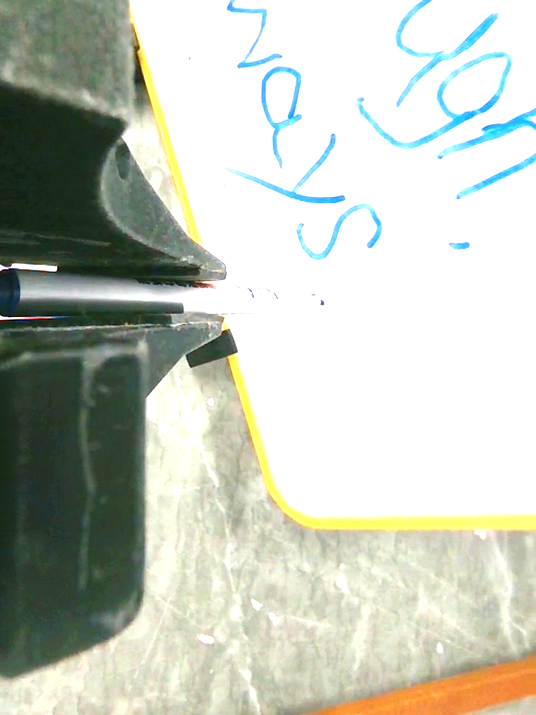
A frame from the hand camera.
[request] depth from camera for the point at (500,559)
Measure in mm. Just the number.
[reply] 334
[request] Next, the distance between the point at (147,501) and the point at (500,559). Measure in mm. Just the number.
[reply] 238
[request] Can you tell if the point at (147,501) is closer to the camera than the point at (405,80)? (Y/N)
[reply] N
